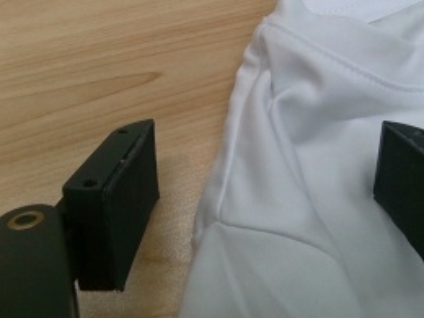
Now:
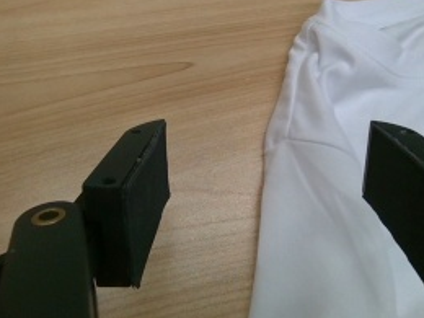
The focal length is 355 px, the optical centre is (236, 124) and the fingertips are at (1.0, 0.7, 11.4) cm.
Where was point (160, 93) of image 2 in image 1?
[113, 117]
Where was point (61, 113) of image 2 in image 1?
out of view
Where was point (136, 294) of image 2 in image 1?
out of view
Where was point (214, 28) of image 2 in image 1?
[193, 24]
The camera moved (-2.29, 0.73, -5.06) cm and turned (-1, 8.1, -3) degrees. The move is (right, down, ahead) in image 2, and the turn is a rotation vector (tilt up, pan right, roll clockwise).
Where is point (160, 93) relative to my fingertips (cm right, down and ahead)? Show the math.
In image 1: (113, 117)
Lens distortion: small
Without the rotation = (113, 117) rotated by (1, -8.1, 3) degrees = (54, 102)
Parallax in x = 54 - 160 = -106 px
Pixels from centre = 54 - 236 = -182 px
Depth = (focal length * move right - pixels from centre * move ahead) / parallax = (355 * (-2.29) - (-182) * (-5.06)) / (-106) = (-812.95 - 920.92) / (-106) = -1733.87 / (-106) = 16.4 cm
Right of the camera = (x - centre x) * depth / focal length = (160 - 236) * 16.4 / 355 = -3.5 cm
Down from the camera = (y - centre y) * depth / focal length = (93 - 124) * 16.4 / 355 = -1.4 cm
Offset = (right, down, depth) - fingertips = (-3.5, -1.4, 16.4) - (1.0, 0.7, 11.4) = (-4.5, -2.1, 5.0) cm
Would closing now pinch that exact spot? no
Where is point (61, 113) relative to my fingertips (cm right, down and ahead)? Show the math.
In image 1: out of view, so can't triangulate
Depth: about 15.0 cm
Right of the camera = (x - centre x) * depth / focal length = (61 - 236) * 15.0 / 355 = -7.4 cm
Down from the camera = (y - centre y) * depth / focal length = (113 - 124) * 15.0 / 355 = -0.5 cm
Offset = (right, down, depth) - fingertips = (-7.4, -0.5, 15.0) - (1.0, 0.7, 11.4) = (-8.4, -1.2, 3.6) cm
Would closing now pinch that exact spot? no
